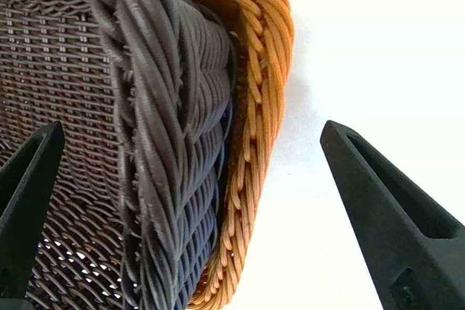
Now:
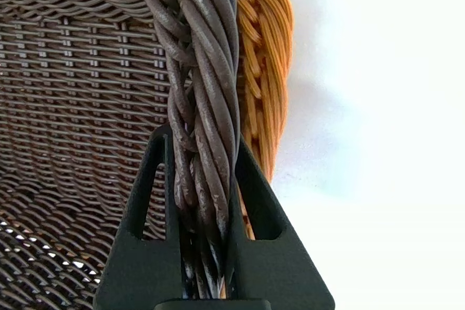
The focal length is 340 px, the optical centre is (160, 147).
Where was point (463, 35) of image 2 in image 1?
[453, 51]
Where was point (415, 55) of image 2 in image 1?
[409, 67]
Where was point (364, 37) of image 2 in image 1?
[363, 47]
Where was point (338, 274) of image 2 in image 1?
[327, 274]
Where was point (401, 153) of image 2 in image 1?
[392, 159]
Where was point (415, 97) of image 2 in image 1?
[408, 107]
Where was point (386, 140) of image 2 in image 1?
[379, 146]
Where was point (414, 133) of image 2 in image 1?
[405, 140]
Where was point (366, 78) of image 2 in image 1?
[363, 86]
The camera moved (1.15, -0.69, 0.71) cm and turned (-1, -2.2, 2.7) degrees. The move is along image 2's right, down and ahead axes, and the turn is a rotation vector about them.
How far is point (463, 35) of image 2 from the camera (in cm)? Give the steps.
In image 1: (453, 51)
Lens distortion: small
With the camera's turn undone = (453, 51) rotated by (1, 2.2, -2.7) degrees = (473, 26)
Shift in x = 473 - 463 = 10 px
Pixels from centre = 473 - 160 = 313 px
Depth = (focal length · move right - pixels from centre · move ahead) / shift = (340 · 1.15 - 313 · 0.71) / 10 = (391 - 222.23) / 10 = 168.77 / 10 = 16.9 cm
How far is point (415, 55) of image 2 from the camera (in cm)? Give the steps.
In image 1: (409, 67)
Lens distortion: small
With the camera's turn undone = (409, 67) rotated by (1, 2.2, -2.7) degrees = (426, 46)
Shift in x = 426 - 415 = 11 px
Pixels from centre = 426 - 160 = 266 px
Depth = (focal length · move right - pixels from centre · move ahead) / shift = (340 · 1.15 - 266 · 0.71) / 11 = (391 - 188.86) / 11 = 202.14 / 11 = 18.4 cm
